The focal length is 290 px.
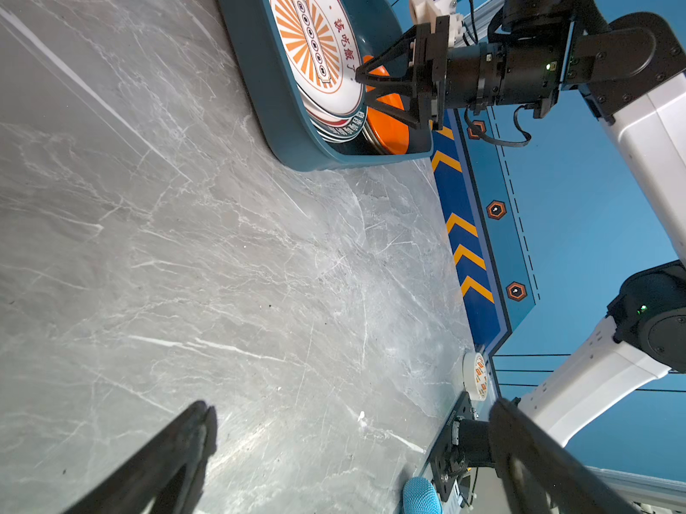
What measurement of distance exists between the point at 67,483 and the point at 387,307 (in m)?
0.341

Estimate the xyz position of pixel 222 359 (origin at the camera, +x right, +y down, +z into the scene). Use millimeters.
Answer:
(-93, 74, 228)

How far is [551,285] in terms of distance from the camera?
0.668 m

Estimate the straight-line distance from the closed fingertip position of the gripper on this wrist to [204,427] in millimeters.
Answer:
43

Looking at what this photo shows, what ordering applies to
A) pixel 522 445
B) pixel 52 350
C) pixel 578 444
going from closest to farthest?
pixel 522 445
pixel 52 350
pixel 578 444

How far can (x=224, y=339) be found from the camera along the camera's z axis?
23.2cm

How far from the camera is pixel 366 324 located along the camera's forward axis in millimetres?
377

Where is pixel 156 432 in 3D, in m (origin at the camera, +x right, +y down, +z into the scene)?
(-0.118, 0.104, 0.188)

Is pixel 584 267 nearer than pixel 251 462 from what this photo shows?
No

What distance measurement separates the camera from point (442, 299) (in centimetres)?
59.5

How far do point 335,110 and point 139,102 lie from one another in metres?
0.195

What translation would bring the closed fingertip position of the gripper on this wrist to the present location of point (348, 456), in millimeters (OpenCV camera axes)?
(4, 148, 214)

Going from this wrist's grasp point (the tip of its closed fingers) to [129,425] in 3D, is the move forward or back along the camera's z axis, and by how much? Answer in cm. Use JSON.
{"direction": "forward", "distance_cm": 8.4}

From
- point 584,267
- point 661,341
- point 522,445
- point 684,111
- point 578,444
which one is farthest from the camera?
point 578,444

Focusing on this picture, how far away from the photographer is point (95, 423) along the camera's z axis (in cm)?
16.8

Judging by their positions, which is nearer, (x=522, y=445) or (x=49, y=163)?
(x=522, y=445)

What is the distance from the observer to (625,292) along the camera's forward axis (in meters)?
0.330

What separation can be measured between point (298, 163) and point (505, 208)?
1.988ft

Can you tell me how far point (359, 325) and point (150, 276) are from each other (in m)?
0.235

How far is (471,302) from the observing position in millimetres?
775

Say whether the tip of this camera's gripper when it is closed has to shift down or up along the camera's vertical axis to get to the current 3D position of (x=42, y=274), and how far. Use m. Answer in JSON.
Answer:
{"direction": "up", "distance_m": 0.040}

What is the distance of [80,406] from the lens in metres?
0.165

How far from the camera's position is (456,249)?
30.77 inches

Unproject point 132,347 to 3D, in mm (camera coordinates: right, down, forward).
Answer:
(-132, 53, 187)

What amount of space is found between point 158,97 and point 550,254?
77.3cm

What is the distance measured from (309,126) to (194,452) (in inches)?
8.92
